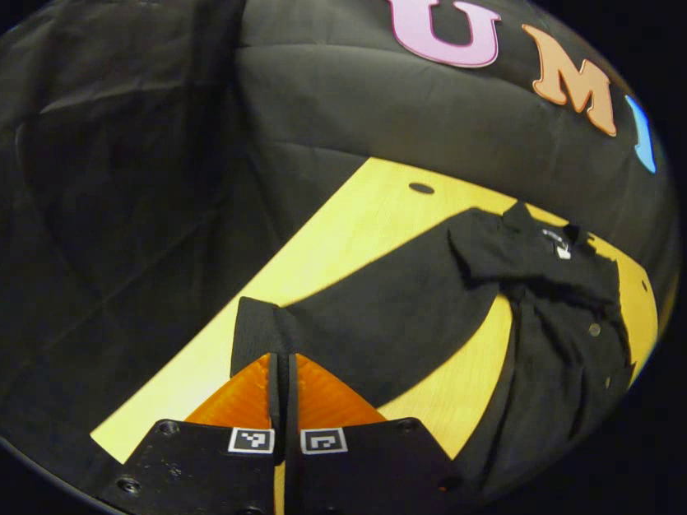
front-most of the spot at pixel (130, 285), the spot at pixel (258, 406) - the spot at pixel (258, 406)
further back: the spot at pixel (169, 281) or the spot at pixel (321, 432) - the spot at pixel (169, 281)
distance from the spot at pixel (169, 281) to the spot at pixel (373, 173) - 525 mm
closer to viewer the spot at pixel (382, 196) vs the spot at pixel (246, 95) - the spot at pixel (382, 196)
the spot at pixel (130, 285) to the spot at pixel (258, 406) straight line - 473 mm
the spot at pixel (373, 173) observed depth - 517 mm
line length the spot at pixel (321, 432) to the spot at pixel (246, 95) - 809 mm
